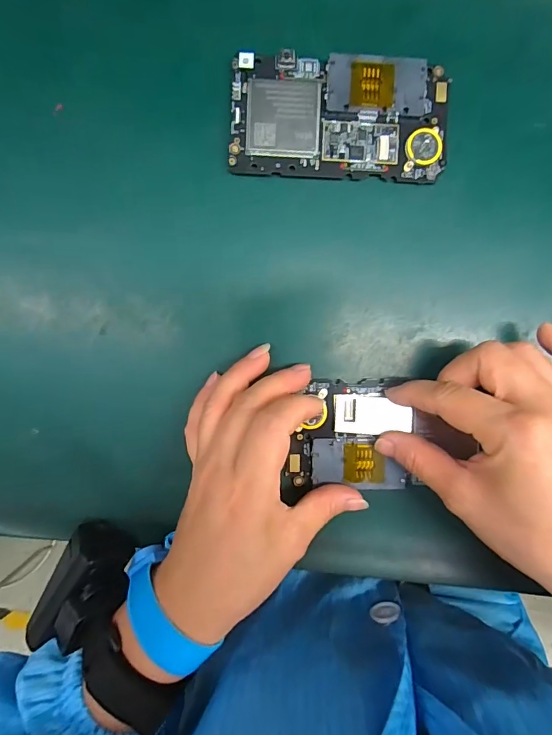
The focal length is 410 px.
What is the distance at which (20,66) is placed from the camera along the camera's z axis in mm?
241

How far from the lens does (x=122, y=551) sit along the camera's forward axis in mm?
248

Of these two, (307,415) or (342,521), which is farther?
(342,521)

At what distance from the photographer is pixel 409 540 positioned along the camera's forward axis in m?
0.260

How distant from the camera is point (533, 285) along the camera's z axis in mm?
263

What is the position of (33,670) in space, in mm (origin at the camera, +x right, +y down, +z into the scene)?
(-130, 162, 221)

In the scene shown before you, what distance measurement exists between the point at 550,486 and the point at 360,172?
190 mm

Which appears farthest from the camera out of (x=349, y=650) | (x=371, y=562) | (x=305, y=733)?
(x=371, y=562)

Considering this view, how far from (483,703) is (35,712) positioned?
216 millimetres

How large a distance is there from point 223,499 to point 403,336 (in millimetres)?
144

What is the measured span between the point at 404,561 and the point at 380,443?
3.23 inches

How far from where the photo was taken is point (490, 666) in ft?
0.711

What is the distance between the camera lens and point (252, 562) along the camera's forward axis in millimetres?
202

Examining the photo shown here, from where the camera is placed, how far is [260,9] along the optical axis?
24.2 centimetres

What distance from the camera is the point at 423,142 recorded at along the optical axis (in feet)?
0.782

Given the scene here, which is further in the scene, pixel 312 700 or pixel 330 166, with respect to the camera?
pixel 330 166

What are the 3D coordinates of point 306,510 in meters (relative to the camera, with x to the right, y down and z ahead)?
(0.017, 0.080, 0.229)

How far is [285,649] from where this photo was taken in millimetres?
229

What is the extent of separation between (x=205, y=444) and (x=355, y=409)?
0.090m

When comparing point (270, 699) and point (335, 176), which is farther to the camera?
point (335, 176)

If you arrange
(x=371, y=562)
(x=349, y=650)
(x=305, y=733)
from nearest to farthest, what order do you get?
(x=305, y=733) → (x=349, y=650) → (x=371, y=562)

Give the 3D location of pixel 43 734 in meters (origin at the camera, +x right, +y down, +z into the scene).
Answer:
(-0.113, 0.179, 0.200)

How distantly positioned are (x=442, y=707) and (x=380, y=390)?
0.152m
